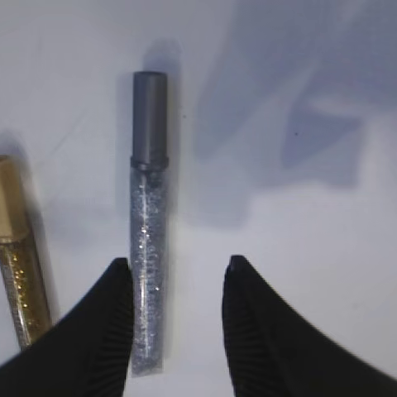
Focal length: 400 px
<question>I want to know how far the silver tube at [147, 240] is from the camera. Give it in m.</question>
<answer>0.158 m</answer>
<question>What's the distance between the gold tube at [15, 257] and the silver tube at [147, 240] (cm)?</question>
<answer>5.5 cm</answer>
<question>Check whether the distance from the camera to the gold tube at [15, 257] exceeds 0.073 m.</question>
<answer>yep</answer>
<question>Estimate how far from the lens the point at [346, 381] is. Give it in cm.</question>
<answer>6.4 cm</answer>
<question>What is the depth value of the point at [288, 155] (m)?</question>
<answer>0.148 m</answer>
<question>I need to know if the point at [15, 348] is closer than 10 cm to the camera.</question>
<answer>nope</answer>
